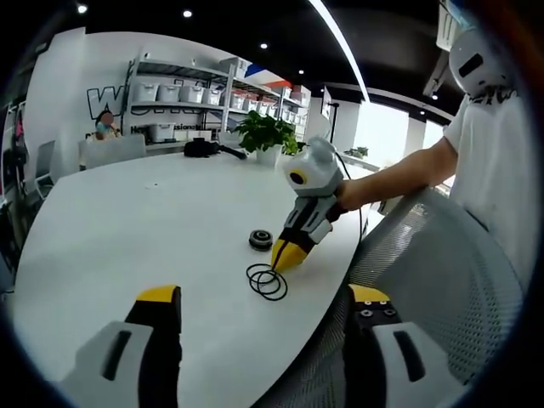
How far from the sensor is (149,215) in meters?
0.346

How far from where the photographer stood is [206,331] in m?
0.157

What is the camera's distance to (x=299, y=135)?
4673 millimetres

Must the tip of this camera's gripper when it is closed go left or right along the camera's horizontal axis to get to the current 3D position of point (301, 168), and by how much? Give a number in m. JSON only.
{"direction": "right", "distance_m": 0.040}

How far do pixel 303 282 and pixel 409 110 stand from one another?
20.149ft

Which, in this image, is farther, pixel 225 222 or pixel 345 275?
pixel 225 222

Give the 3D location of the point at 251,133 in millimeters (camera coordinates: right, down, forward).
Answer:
(-98, -397, 916)

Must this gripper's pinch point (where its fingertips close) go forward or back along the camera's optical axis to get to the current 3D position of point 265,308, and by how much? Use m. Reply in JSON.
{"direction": "forward", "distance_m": 0.085}

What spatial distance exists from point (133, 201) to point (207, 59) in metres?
3.231

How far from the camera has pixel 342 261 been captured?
30.5 cm

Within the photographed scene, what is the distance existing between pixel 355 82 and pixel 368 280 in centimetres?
524.9

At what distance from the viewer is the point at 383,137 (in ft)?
14.127

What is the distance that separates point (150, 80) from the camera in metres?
1.691

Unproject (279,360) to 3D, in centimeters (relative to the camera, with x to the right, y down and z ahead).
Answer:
(1.0, 16.1, 13.7)

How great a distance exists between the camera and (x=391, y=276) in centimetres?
21.2

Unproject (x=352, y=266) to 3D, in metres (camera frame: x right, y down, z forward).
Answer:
(0.174, 0.125, 0.334)

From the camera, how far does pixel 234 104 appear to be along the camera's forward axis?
2.572 meters

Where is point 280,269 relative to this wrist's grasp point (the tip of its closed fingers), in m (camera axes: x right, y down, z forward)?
(0.011, 0.028, 0.120)

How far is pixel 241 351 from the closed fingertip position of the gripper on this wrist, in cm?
10.3

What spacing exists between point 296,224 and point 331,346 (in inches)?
7.26

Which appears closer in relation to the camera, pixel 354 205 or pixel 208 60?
pixel 354 205

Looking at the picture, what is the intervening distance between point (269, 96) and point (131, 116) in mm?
2845

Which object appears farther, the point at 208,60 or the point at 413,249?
the point at 208,60

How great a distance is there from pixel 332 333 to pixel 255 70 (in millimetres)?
4416

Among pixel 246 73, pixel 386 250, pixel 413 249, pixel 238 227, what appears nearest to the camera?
pixel 413 249

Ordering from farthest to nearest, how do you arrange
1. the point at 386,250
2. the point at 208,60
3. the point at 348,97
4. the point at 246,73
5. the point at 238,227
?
the point at 348,97, the point at 246,73, the point at 208,60, the point at 238,227, the point at 386,250

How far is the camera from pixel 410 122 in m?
3.704
